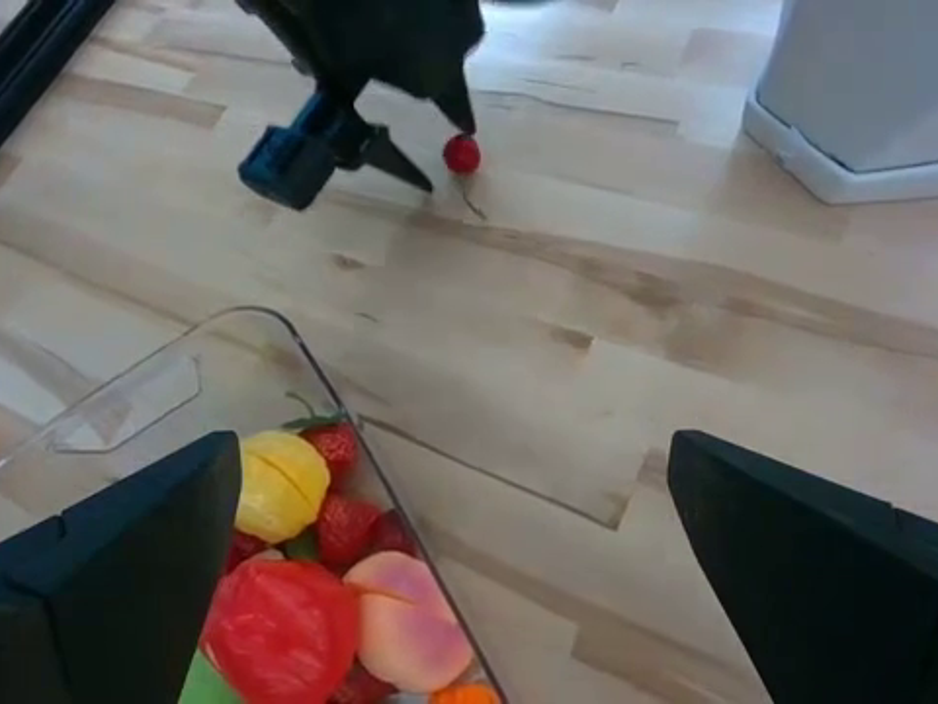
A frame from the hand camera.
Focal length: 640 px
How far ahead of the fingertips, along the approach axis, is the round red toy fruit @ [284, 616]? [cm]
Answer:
9.1 cm
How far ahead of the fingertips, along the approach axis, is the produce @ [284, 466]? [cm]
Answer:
14.7 cm
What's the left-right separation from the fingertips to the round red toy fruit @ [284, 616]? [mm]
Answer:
59 mm to the left
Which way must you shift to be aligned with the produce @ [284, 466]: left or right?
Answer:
left
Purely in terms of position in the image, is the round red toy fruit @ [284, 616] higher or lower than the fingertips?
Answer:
lower
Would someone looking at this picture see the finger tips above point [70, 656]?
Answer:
yes
